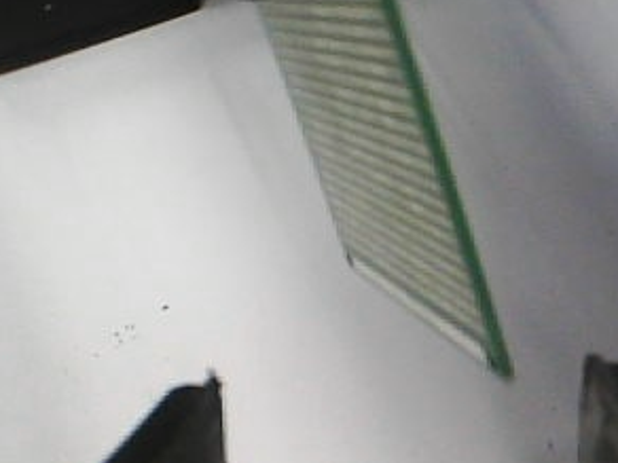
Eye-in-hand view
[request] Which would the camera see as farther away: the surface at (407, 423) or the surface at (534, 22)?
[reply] The surface at (534, 22).
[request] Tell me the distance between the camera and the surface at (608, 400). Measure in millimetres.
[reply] 102 mm.
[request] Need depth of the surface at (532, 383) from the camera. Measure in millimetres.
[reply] 326 mm.
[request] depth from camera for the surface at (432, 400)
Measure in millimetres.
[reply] 324 mm.
